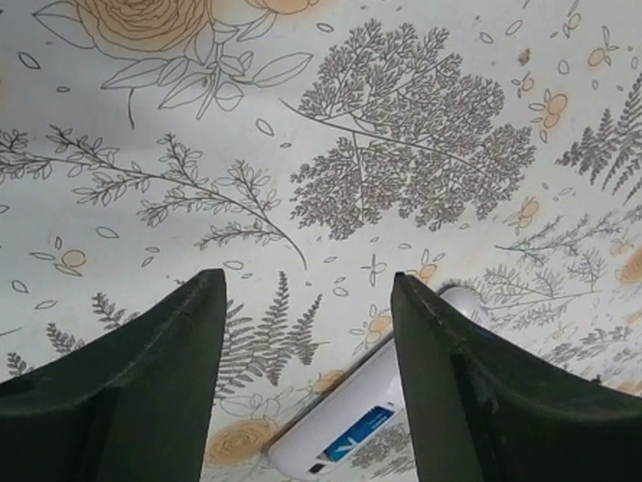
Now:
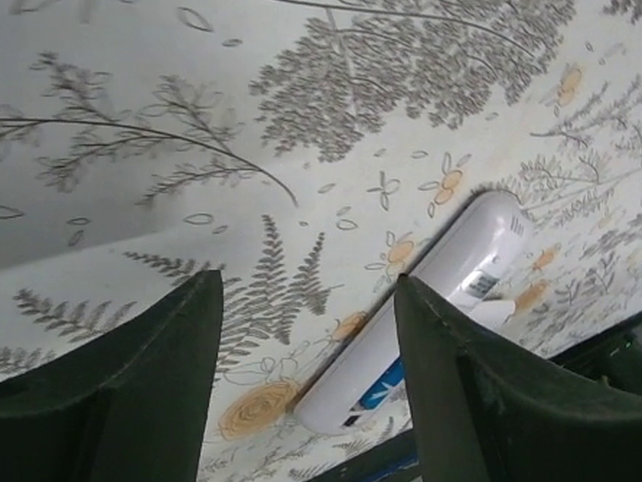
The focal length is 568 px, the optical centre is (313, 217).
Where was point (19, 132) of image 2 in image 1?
[136, 180]
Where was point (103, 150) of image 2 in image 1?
[183, 202]
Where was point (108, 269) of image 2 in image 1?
[161, 290]
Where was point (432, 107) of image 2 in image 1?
[418, 212]
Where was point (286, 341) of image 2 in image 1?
[275, 382]
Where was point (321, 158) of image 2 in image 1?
[330, 235]
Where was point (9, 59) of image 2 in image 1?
[145, 134]
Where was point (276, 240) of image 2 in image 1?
[285, 293]
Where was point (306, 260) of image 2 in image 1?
[304, 315]
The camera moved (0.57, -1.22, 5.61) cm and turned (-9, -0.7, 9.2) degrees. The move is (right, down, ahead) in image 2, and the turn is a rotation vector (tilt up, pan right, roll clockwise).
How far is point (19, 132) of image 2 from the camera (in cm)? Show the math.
In image 1: (136, 180)
Lens distortion: small
With the camera's turn undone = (136, 180) rotated by (9, 0.7, -9.2) degrees = (129, 118)
Shift in x = 129 - 19 = 110 px
Pixels from centre = 129 - 313 = -184 px
Depth = (focal length × move right - pixels from centre × move ahead) / shift = (568 × 0.57 - (-184) × 5.61) / 110 = (323.76 - (-1032.24)) / 110 = 1356 / 110 = 12.3 cm
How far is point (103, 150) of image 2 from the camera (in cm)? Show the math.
In image 1: (183, 202)
Lens distortion: small
With the camera's turn undone = (183, 202) rotated by (9, 0.7, -9.2) degrees = (181, 133)
Shift in x = 181 - 103 = 78 px
Pixels from centre = 181 - 313 = -132 px
Depth = (focal length × move right - pixels from centre × move ahead) / shift = (568 × 0.57 - (-132) × 5.61) / 78 = (323.76 - (-740.52)) / 78 = 1064.28 / 78 = 13.6 cm
